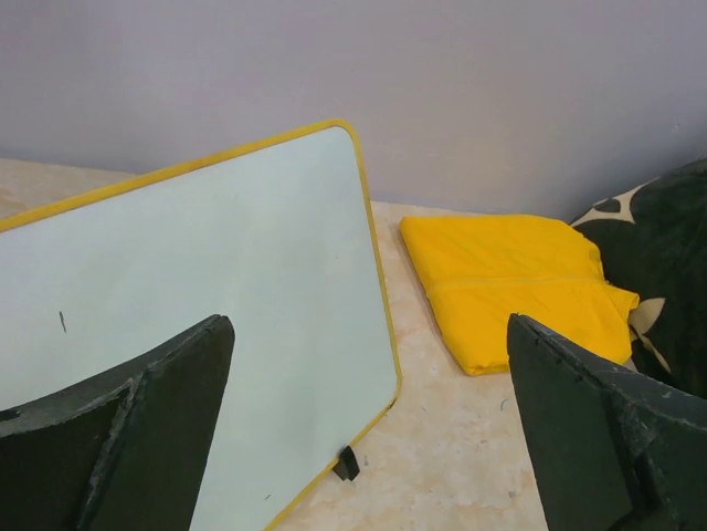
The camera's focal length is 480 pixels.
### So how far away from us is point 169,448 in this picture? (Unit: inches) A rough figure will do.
4 in

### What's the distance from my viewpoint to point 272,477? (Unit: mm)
362 mm

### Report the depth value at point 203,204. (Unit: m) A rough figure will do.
0.29 m

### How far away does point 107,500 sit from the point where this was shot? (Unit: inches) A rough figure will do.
3 in

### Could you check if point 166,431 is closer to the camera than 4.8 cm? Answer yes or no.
no

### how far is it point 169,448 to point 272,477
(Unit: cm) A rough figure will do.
28 cm

